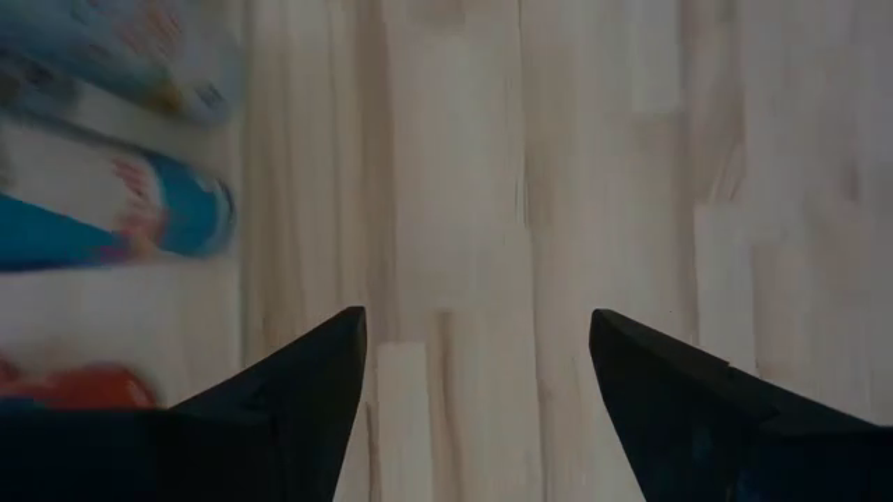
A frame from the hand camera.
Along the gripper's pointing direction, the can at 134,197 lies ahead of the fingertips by 9.7cm.
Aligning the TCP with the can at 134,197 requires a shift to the left.
